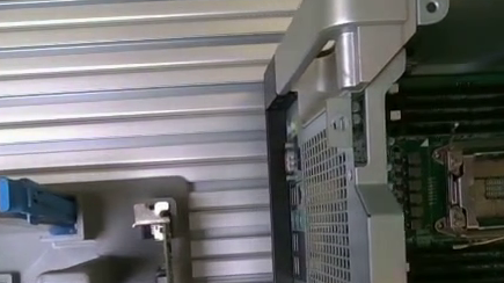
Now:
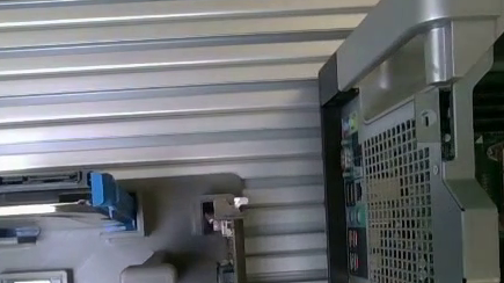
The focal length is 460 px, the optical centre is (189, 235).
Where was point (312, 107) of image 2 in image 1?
[259, 110]
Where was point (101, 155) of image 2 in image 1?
[45, 159]
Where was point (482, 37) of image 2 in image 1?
[389, 42]
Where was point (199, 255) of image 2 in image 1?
[144, 259]
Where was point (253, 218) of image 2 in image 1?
[201, 221]
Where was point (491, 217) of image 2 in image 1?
[398, 223]
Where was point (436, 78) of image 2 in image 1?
[346, 83]
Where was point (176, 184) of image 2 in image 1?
[122, 188]
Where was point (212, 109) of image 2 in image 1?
[159, 112]
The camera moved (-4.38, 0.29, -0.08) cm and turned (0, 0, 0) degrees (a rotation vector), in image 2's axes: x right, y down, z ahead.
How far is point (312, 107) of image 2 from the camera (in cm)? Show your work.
Match in image 1: (259, 110)
Lens distortion: small
With the camera's turn undone = (259, 110) rotated by (0, 0, 0) degrees = (259, 110)
Shift in x = 259 - 312 = -53 px
Pixels from centre = 259 - 189 = 70 px
Depth = (focal length × move right - pixels from centre × move ahead) / shift = (460 × (-4.38) - 70 × (-0.08)) / (-53) = (-2014.8 - (-5.6)) / (-53) = -2009.2 / (-53) = 37.9 cm
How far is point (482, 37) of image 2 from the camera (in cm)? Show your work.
Match in image 1: (389, 42)
Lens distortion: small
With the camera's turn undone = (389, 42) rotated by (0, 0, 0) degrees = (389, 42)
Shift in x = 389 - 482 = -93 px
Pixels from centre = 389 - 189 = 200 px
Depth = (focal length × move right - pixels from centre × move ahead) / shift = (460 × (-4.38) - 200 × (-0.08)) / (-93) = (-2014.8 - (-16)) / (-93) = -1998.8 / (-93) = 21.5 cm
